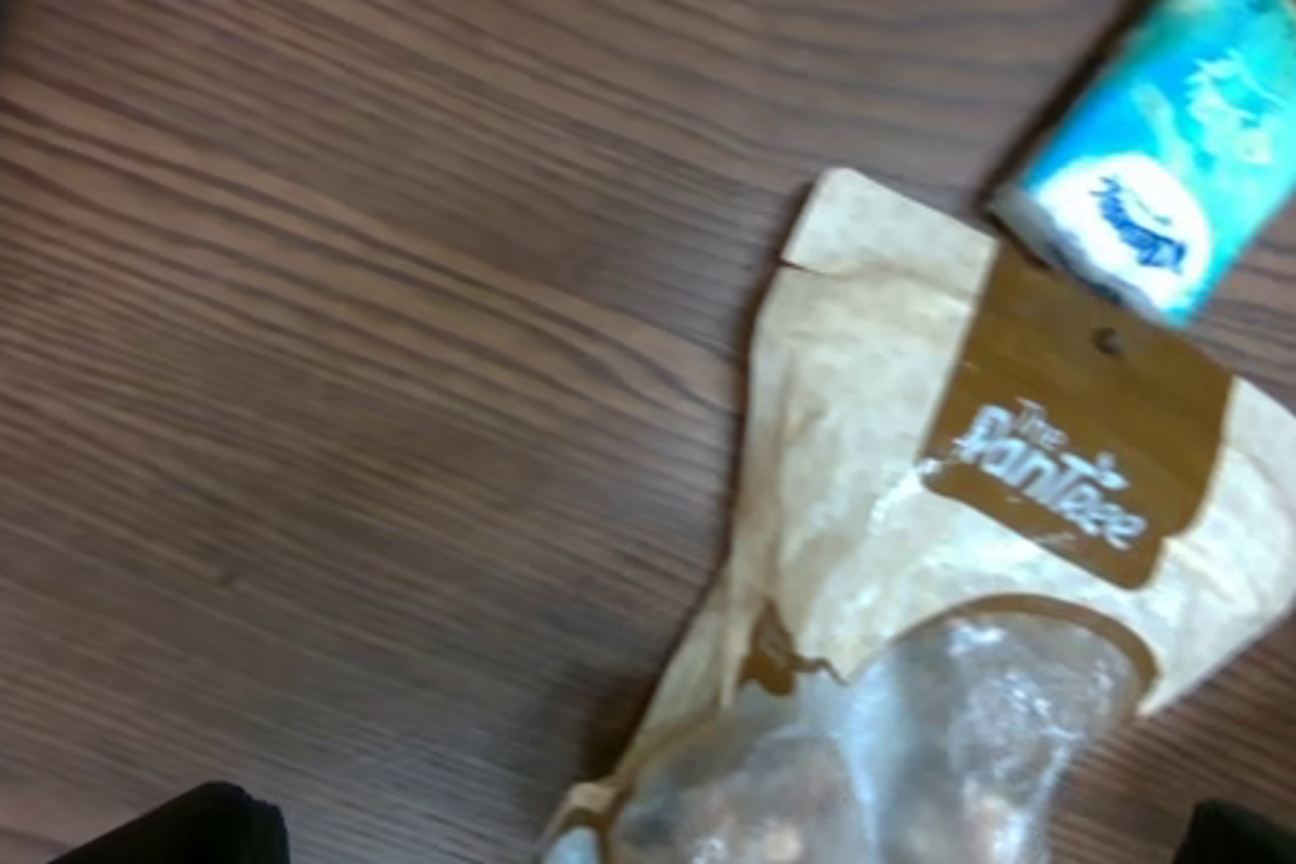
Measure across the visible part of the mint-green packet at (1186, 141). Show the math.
True size ≈ 5.1 cm
Endpoints: (1103, 73), (1274, 213)
Size in the image = √((1274 − 1103)² + (213 − 73)²) = 221 px
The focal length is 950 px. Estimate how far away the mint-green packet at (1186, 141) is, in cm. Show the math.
Depth = focal length × true size / size in the image = 950 × 5.1 / 221 = 21.9 cm
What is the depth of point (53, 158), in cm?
22.0
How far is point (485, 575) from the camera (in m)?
0.24
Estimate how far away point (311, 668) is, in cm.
23.7
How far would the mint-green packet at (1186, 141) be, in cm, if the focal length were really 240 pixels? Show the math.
Depth = focal length × true size / size in the image = 240 × 5.1 / 221 = 5.5 cm
